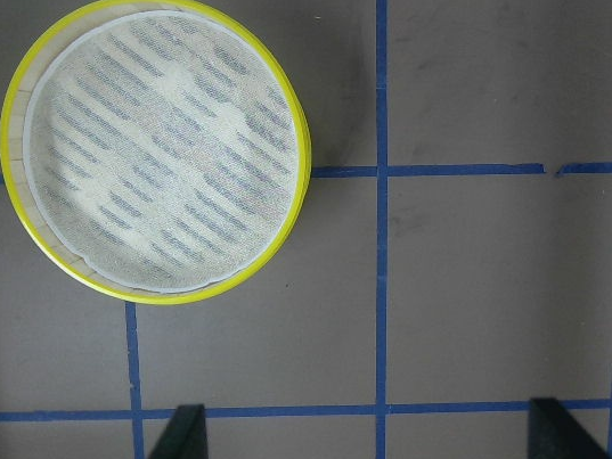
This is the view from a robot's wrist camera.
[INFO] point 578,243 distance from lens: 50 cm
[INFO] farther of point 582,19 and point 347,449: Point 347,449
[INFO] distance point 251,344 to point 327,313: 8 cm
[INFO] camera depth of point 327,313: 52 cm
